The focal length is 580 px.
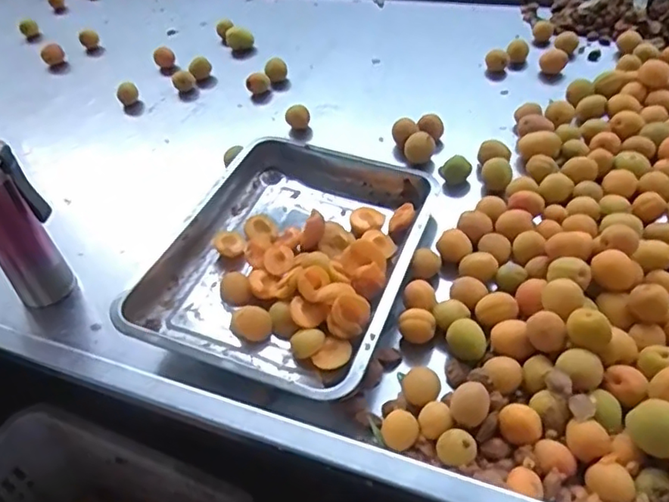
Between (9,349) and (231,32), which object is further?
(231,32)

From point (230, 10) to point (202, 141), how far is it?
0.448 metres

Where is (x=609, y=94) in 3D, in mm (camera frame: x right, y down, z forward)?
(389, -221, 826)

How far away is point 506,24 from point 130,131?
671mm

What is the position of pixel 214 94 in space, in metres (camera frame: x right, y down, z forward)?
(-0.204, -0.267, 0.992)

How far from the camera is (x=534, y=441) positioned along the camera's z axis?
48.7cm

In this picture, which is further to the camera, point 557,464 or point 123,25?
point 123,25

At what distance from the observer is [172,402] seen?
1.694 ft

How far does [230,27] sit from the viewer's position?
1094 mm

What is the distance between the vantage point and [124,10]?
1.273m

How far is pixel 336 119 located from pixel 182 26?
49.5 cm

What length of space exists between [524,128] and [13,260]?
0.649 m

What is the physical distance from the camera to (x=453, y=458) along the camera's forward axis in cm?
48.1

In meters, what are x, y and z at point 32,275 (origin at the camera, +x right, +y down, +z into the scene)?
(-0.341, 0.028, 0.662)

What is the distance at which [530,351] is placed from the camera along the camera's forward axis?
21.33 inches

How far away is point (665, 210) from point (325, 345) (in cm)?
41.6

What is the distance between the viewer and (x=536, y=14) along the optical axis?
3.447 ft

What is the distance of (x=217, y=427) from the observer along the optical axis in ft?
1.659

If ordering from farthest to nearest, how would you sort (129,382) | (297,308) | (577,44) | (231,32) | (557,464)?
1. (231,32)
2. (577,44)
3. (297,308)
4. (129,382)
5. (557,464)

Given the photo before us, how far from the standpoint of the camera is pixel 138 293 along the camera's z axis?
2.000 ft

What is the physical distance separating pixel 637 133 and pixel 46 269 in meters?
0.746

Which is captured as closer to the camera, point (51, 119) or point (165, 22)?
point (51, 119)

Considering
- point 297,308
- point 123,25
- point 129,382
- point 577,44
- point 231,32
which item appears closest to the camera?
point 129,382
